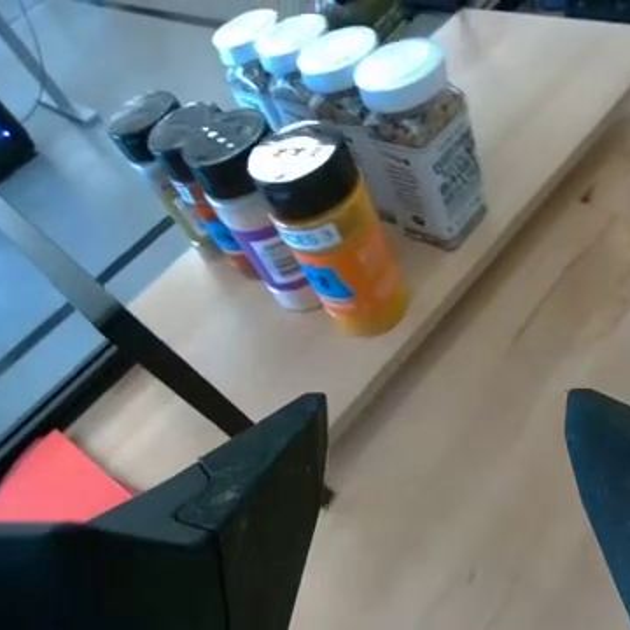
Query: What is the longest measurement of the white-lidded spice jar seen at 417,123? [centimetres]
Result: 11.1 cm.
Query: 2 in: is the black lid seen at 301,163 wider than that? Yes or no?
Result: No.
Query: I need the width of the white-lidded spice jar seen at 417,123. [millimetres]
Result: 48 mm.
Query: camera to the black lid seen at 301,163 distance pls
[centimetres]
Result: 23.5 cm.
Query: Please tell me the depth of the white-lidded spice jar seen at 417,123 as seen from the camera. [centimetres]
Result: 27.5 cm.
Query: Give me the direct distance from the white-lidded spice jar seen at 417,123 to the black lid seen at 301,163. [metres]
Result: 0.071 m.
